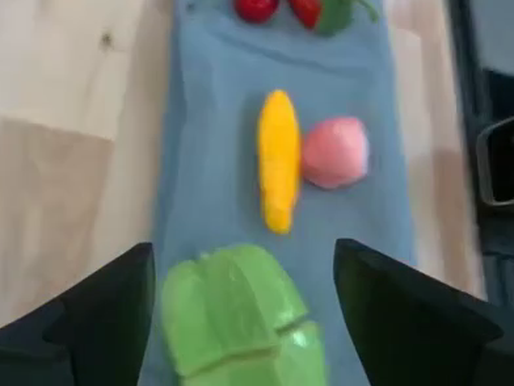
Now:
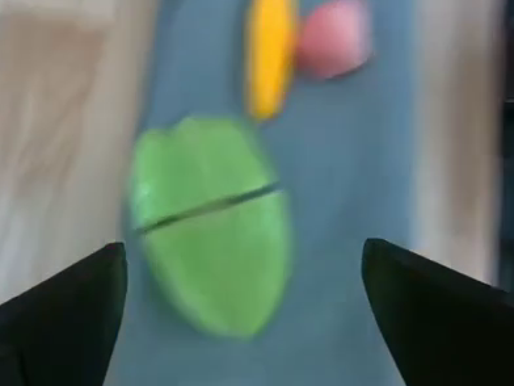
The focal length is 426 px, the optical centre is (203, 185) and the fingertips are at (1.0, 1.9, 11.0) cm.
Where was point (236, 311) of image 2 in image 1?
out of view
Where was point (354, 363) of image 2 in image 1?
out of view
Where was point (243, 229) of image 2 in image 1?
[284, 366]
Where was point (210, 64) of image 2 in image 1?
[222, 181]
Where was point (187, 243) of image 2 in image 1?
out of view
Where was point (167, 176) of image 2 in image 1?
[203, 314]
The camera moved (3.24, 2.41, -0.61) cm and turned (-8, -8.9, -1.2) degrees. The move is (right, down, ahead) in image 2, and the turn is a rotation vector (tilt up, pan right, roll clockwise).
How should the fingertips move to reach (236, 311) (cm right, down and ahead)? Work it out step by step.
Match in image 1: out of view, so can't triangulate
Estimated depth ~ 13.4 cm
Right of the camera = (x - centre x) * depth / focal length = (236 - 203) * 13.4 / 426 = 1.0 cm
Down from the camera = (y - centre y) * depth / focal length = (311 - 185) * 13.4 / 426 = 4.0 cm
Offset = (right, down, depth) - fingertips = (1.0, 4.0, 13.4) - (1.0, 1.9, 11.0) = (0.0, 2.1, 2.4) cm
Between the fingers? no
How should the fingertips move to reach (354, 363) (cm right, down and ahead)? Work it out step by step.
Match in image 1: out of view, so can't triangulate
Estimated depth ~ 16.1 cm
Right of the camera = (x - centre x) * depth / focal length = (354 - 203) * 16.1 / 426 = 5.7 cm
Down from the camera = (y - centre y) * depth / focal length = (363 - 185) * 16.1 / 426 = 6.7 cm
Offset = (right, down, depth) - fingertips = (5.7, 6.7, 16.1) - (1.0, 1.9, 11.0) = (4.7, 4.8, 5.1) cm
Between the fingers? no
